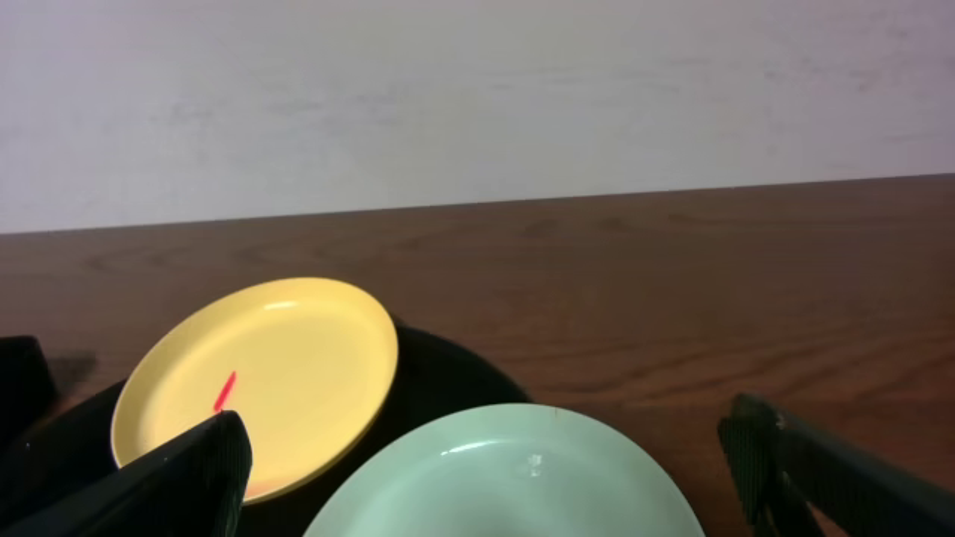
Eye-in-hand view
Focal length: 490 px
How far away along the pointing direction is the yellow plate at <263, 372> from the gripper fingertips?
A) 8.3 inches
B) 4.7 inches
A
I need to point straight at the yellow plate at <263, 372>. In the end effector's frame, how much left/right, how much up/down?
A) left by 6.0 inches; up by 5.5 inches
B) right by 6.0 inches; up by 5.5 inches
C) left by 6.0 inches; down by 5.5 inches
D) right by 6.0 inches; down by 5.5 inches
C
